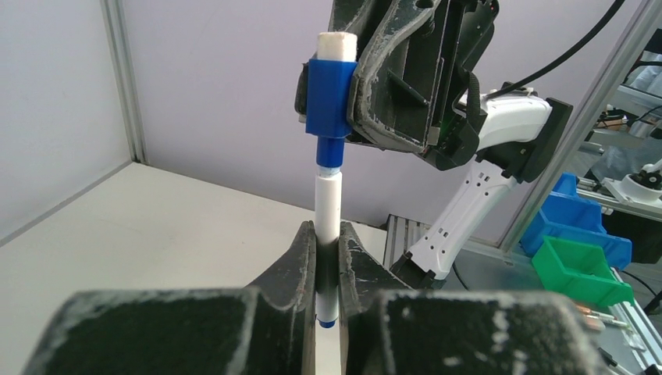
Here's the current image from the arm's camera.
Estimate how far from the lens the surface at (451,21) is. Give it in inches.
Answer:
7.2 inches.
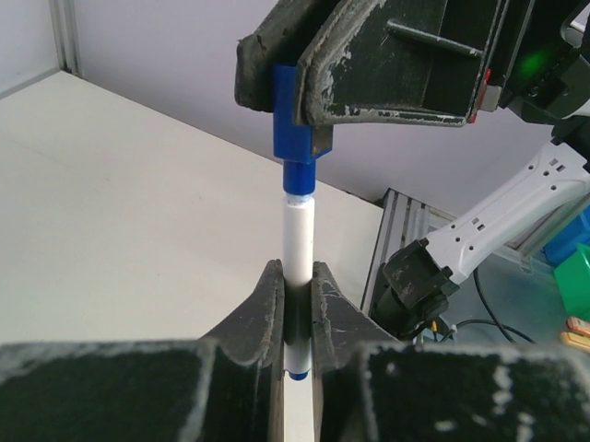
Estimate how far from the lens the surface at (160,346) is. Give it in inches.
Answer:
1.4 inches.
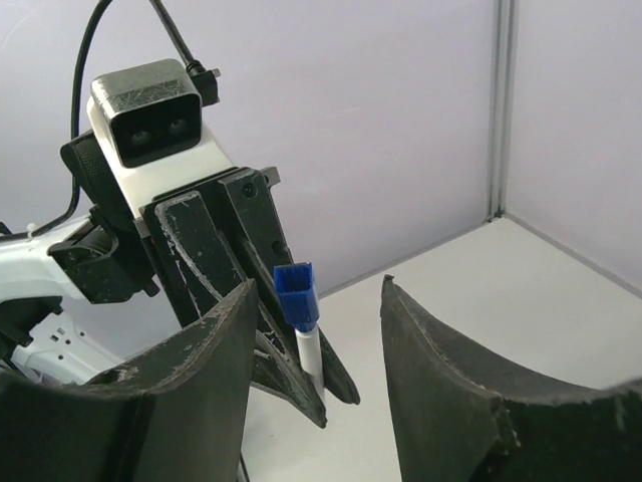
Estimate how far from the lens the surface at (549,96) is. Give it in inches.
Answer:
30.5 inches.
